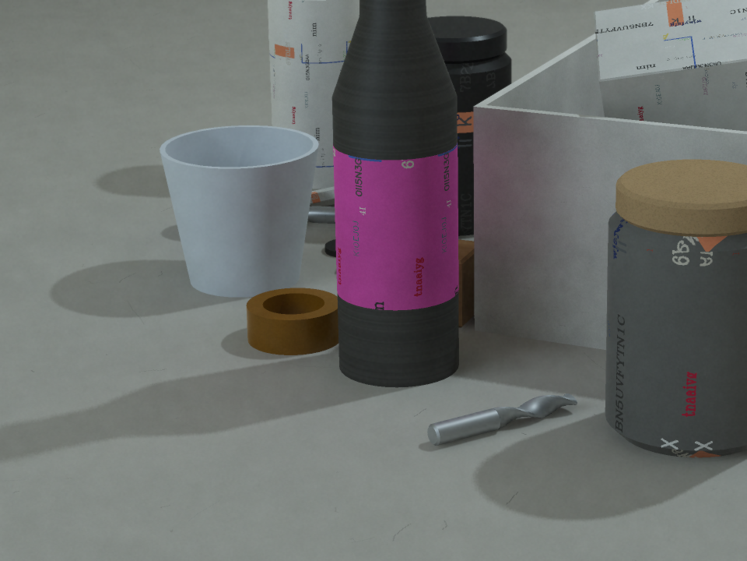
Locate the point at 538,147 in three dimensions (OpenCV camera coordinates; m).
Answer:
(0.082, -0.066, 1.073)

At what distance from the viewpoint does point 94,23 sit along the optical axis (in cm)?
183.9

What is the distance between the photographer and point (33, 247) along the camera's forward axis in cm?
126.6

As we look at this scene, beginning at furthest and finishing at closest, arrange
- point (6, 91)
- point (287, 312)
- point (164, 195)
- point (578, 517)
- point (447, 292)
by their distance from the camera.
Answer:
point (6, 91)
point (164, 195)
point (287, 312)
point (447, 292)
point (578, 517)

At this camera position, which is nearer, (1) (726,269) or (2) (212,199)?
(1) (726,269)

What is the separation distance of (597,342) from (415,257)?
0.397 ft

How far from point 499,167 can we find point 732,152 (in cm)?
12.2

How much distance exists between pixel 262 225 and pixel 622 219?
0.870 ft

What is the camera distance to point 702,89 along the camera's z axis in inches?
41.65

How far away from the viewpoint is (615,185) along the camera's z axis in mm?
1060

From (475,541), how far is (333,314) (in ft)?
0.773

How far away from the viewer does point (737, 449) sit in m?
0.961

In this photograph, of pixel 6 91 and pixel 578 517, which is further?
pixel 6 91

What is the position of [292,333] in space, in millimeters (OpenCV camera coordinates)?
(-41, 27, 1088)

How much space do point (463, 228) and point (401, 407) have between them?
0.846 feet

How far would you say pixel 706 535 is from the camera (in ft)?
2.917

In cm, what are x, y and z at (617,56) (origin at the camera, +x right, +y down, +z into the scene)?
(12.1, -11.1, 107.0)

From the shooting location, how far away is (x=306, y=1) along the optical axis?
1.307 metres

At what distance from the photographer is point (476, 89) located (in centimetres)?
123.7

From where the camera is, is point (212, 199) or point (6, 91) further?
point (6, 91)

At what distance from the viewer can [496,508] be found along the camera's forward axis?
91.8 cm

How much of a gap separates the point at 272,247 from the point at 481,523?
30.6 cm

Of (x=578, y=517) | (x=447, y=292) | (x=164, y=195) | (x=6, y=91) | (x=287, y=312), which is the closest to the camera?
(x=578, y=517)
